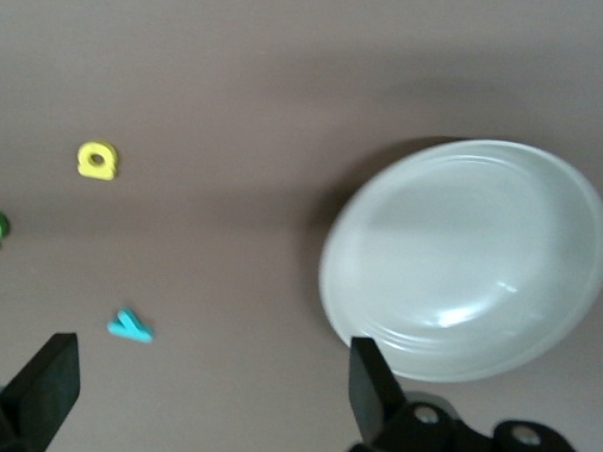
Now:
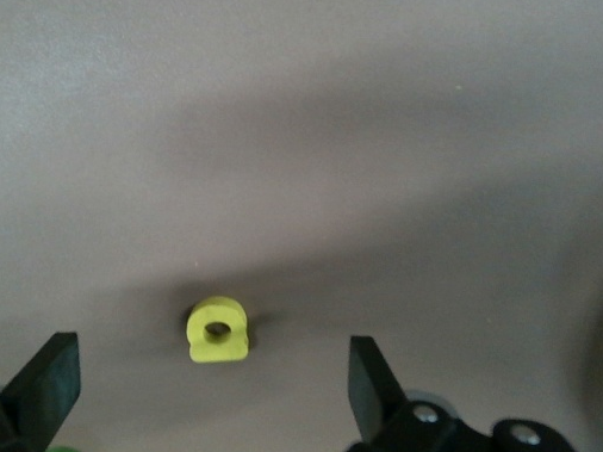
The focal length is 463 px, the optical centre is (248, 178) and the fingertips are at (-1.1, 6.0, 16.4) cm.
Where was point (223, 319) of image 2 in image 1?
[101, 154]
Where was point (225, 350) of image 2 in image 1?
[99, 171]
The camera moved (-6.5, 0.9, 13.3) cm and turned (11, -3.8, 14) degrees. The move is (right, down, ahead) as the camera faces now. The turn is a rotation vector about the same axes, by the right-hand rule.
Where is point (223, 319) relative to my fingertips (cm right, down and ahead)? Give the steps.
Match in image 1: (101, 154)
Lens distortion: small
Without the rotation = (101, 154) rotated by (-11, 3.8, -14) degrees = (141, 275)
Disparity in x = 141 − 223 = -82 px
Pixels from centre = 141 − 248 = -107 px
Depth = (focal length × move right − pixels from centre × move ahead) ÷ disparity = (463 × (-6.5) − (-107) × 13.3) ÷ (-82) = (-3009.5 − (-1423.1)) ÷ (-82) = -1586.4 ÷ (-82) = 19.3 cm
Right of the camera = (x − centre x) × depth ÷ focal length = (223 − 248) × 19.3 ÷ 463 = -1.0 cm
Down from the camera = (y − centre y) × depth ÷ focal length = (319 − 178) × 19.3 ÷ 463 = 5.9 cm
Offset = (right, down, depth) − fingertips = (-1.0, 5.9, 19.3) − (-1.1, 6.0, 16.4) = (0.1, -0.1, 2.9) cm
If I closed now, would that point be between the fingertips? no
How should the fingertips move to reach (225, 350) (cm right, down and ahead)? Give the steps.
Match in image 1: (99, 171)
Lens distortion: small
Without the rotation = (99, 171) rotated by (-11, 3.8, -14) degrees = (143, 292)
Disparity in x = 143 − 225 = -82 px
Pixels from centre = 143 − 248 = -105 px
Depth = (focal length × move right − pixels from centre × move ahead) ÷ disparity = (463 × (-6.5) − (-105) × 13.3) ÷ (-82) = (-3009.5 − (-1396.5)) ÷ (-82) = -1613 ÷ (-82) = 19.7 cm
Right of the camera = (x − centre x) × depth ÷ focal length = (225 − 248) × 19.7 ÷ 463 = -1.0 cm
Down from the camera = (y − centre y) × depth ÷ focal length = (350 − 178) × 19.7 ÷ 463 = 7.3 cm
Offset = (right, down, depth) − fingertips = (-1.0, 7.3, 19.7) − (-1.1, 6.0, 16.4) = (0.1, 1.3, 3.3) cm
If I closed now, would that point be between the fingertips? no
